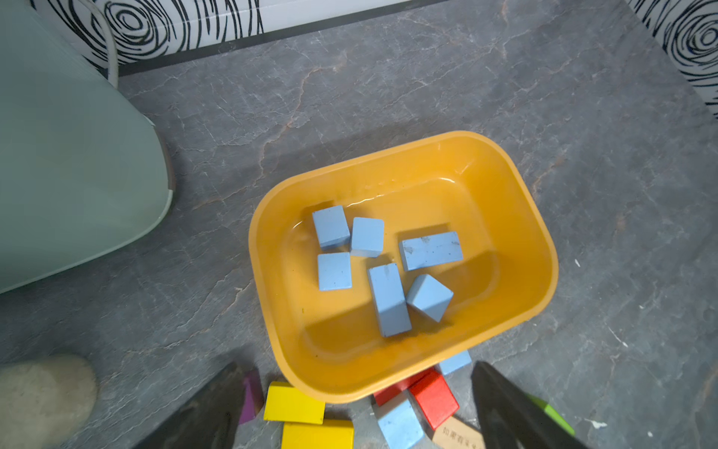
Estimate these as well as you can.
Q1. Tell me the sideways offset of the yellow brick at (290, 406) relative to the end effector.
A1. 0.057 meters to the left.

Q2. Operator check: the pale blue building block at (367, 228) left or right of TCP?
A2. Right.

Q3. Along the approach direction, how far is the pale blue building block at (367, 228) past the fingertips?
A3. 0.149 meters.

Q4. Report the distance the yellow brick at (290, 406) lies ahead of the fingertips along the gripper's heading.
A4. 0.064 meters.

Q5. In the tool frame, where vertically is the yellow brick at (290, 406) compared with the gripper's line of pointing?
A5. 0.136 meters down.

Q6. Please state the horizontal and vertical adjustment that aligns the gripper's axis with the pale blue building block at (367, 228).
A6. 0.010 meters to the right / 0.021 meters down.

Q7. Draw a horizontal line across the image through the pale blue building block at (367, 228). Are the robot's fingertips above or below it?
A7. Below.

